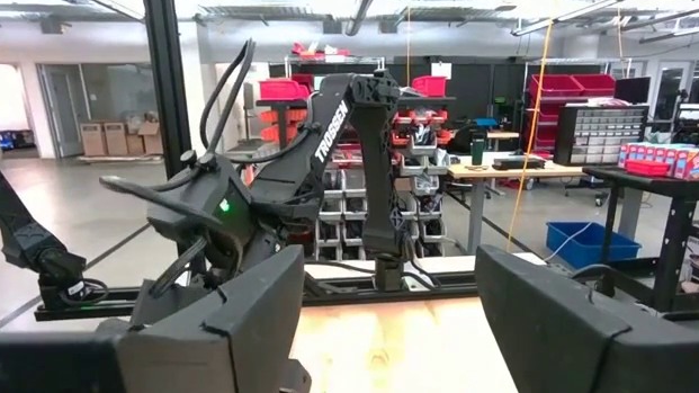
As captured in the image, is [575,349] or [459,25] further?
[459,25]

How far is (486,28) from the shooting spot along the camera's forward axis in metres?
4.94

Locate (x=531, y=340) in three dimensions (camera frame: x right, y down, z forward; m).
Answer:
(0.039, 0.031, 0.077)

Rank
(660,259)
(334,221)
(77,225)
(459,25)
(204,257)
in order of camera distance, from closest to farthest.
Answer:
(204,257) → (660,259) → (334,221) → (77,225) → (459,25)

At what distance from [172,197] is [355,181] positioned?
2111mm

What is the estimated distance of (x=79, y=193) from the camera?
180.24 inches

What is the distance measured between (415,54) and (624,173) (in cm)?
366.6

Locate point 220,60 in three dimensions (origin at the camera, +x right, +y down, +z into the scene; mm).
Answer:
(-1821, -1915, 5121)

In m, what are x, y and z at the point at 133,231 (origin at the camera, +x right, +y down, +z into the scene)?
(-1.987, 0.321, 3.348)

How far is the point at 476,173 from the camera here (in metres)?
2.23

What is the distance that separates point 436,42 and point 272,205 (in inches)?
206.96

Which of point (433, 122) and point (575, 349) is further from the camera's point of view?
point (433, 122)

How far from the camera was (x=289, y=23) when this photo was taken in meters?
5.05

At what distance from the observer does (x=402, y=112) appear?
221.8 cm

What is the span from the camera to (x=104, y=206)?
410.5 centimetres

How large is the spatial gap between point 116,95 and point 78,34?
86.1 cm

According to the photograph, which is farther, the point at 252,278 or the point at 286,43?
the point at 286,43

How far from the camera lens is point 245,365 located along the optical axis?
65mm

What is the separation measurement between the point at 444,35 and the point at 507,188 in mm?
2255

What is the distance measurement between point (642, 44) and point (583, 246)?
4.25m

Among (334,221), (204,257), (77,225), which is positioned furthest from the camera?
(77,225)

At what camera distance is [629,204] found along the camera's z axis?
250.6 centimetres

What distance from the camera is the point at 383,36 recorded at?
4.99 metres
